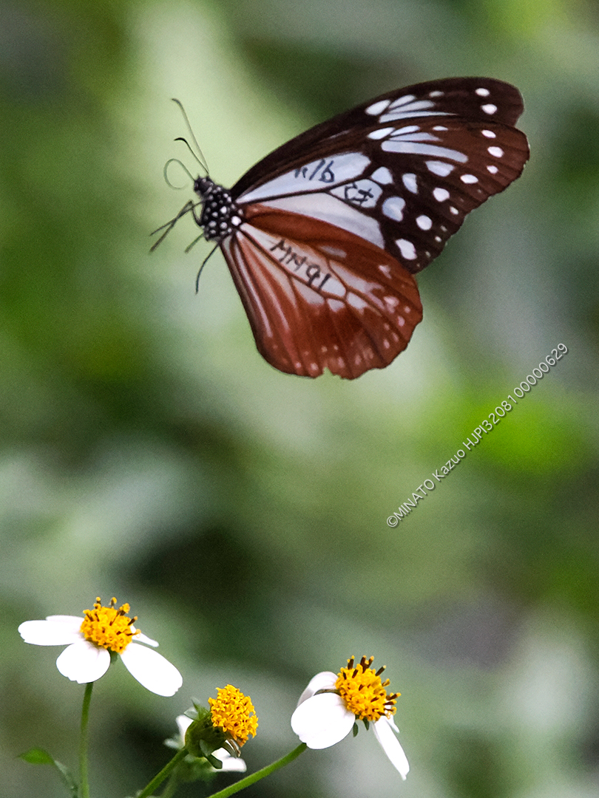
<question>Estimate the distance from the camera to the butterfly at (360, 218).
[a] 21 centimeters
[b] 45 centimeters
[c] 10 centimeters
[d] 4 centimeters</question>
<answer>a</answer>
